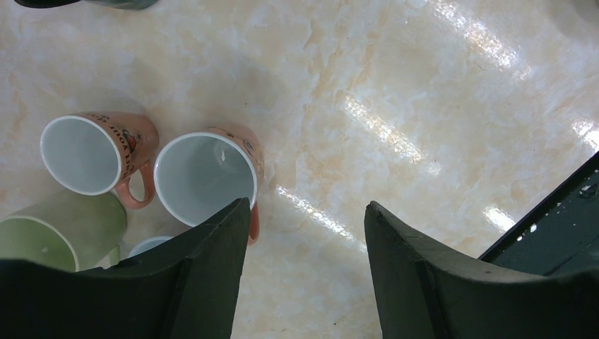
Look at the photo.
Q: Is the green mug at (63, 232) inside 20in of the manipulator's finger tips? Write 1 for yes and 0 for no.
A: 1
